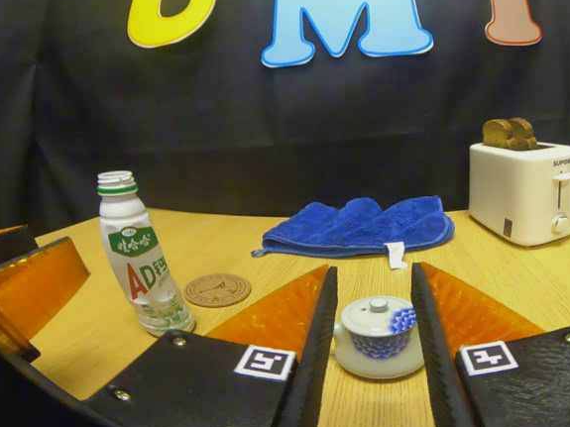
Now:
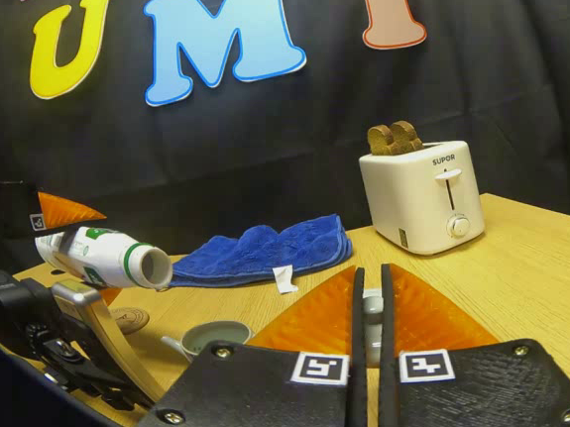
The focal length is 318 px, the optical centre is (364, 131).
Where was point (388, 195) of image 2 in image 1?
[499, 186]
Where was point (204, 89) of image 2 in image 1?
[326, 57]
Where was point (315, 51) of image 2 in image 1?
[440, 36]
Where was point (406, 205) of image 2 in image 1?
[519, 199]
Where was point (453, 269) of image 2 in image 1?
[549, 262]
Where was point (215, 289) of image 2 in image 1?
[319, 259]
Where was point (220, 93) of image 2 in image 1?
[341, 64]
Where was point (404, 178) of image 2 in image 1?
[524, 174]
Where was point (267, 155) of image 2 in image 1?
[380, 130]
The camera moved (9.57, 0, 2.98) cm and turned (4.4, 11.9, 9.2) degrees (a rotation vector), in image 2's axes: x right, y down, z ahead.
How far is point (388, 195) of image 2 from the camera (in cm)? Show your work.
Same point in image 1: (499, 186)
Lens distortion: too large to triangulate
Depth ≈ 46.0 cm
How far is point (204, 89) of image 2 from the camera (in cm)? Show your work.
Same point in image 1: (326, 57)
Lens distortion: too large to triangulate
Depth ≈ 59.8 cm
